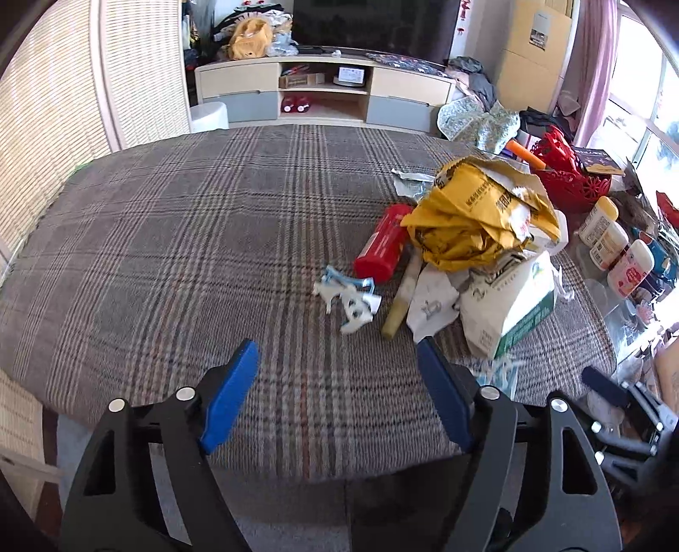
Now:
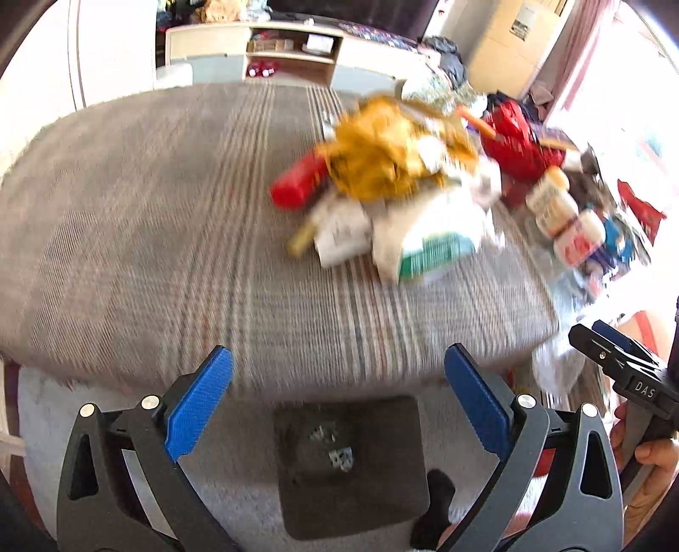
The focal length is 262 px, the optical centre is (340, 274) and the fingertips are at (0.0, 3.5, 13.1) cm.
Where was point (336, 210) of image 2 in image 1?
[423, 282]
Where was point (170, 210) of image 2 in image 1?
[242, 284]
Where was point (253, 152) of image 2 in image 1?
[322, 211]
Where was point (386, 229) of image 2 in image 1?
[477, 304]
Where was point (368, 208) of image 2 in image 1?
[452, 275]
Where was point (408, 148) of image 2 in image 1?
[501, 221]
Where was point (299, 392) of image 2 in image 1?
[398, 468]
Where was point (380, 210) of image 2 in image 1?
[463, 276]
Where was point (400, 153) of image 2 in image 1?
[494, 226]
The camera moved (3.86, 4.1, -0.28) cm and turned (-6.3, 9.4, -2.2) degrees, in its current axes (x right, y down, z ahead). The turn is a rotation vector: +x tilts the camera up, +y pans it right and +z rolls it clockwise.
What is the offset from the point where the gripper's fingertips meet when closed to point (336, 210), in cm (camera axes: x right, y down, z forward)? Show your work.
Match in image 1: (423, 282)
Lens distortion: small
Without the rotation = (423, 282) rotated by (6.3, -9.4, 2.2) degrees = (378, 256)
Parallax in y = 256 - 210 = 46 px
Pixels from centre = 256 - 274 = -18 px
Depth = (focal length * move down - pixels from centre * move ahead) / parallax = (262 * 4.1 - (-18) * (-0.28)) / 46 = (1074.2 - 5.04) / 46 = 1069.16 / 46 = 23.2 cm
Right of the camera = (x - centre x) * depth / focal length = (336 - 340) * 23.2 / 262 = -0.4 cm
Down from the camera = (y - centre y) * depth / focal length = (210 - 274) * 23.2 / 262 = -5.7 cm
From the fingertips = (right, down, depth) - fingertips = (-0.4, -5.7, 23.2) - (0.0, 3.5, 13.1) = (-0.4, -9.2, 10.1) cm
Between the fingers? no
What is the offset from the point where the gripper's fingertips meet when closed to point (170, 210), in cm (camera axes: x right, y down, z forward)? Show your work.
Match in image 1: (242, 284)
Lens distortion: too large to triangulate
Depth by eye ≈ 19.8 cm
Right of the camera ≈ -15.5 cm
Down from the camera ≈ -5.8 cm
From the fingertips = (right, down, depth) - fingertips = (-15.5, -5.8, 19.8) - (0.0, 3.5, 13.1) = (-15.5, -9.3, 6.7) cm
Between the fingers? no
